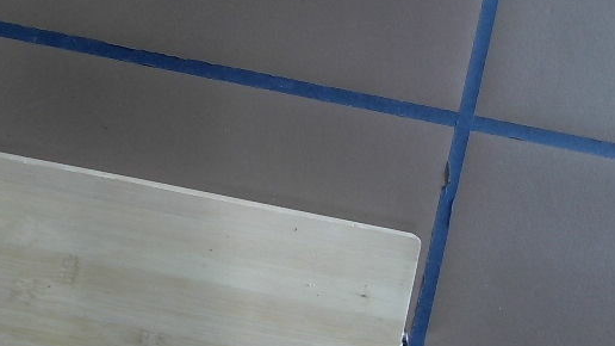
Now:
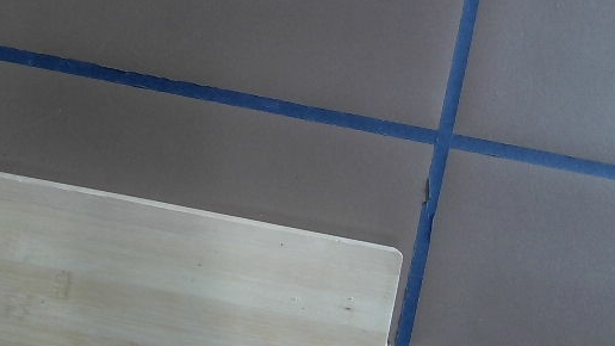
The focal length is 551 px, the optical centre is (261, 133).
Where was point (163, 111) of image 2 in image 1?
[173, 91]
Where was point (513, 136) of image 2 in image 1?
[537, 118]
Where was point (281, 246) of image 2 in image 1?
[295, 231]
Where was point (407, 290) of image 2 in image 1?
[424, 277]
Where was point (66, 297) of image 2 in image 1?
[73, 282]
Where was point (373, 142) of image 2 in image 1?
[391, 124]
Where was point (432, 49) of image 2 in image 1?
[453, 27]
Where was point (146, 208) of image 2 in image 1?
[155, 191]
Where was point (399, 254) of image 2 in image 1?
[418, 240]
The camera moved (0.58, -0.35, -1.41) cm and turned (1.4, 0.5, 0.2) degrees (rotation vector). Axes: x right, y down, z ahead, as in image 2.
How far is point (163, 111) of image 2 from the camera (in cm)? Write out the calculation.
Same point in image 1: (173, 91)
Lens distortion: small
With the camera's turn undone = (173, 91) rotated by (-1.4, -0.5, -0.2) degrees = (168, 105)
Shift in y = 105 − 111 = -6 px, too small to triangulate
Depth ≈ 38.1 cm
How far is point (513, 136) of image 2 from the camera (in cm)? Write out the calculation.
Same point in image 1: (537, 118)
Lens distortion: small
With the camera's turn undone = (537, 118) rotated by (-1.4, -0.5, -0.2) degrees = (531, 131)
Shift in x = 531 − 513 = 18 px
Pixels from centre = 531 − 261 = 270 px
Depth = (focal length × move right − pixels from centre × move ahead) ÷ shift = (551 × 0.58 − 270 × (-1.41)) ÷ 18 = (319.58 − (-380.7)) ÷ 18 = 700.28 ÷ 18 = 38.9 cm
